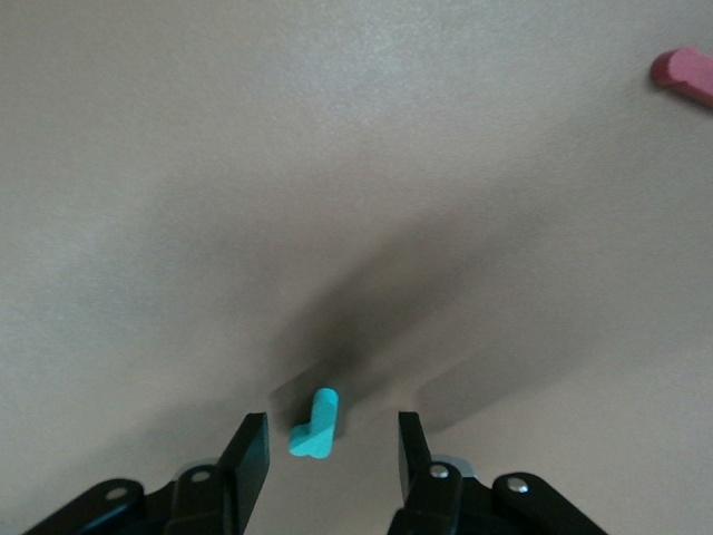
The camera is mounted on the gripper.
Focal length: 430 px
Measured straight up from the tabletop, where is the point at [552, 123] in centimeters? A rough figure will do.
0 cm
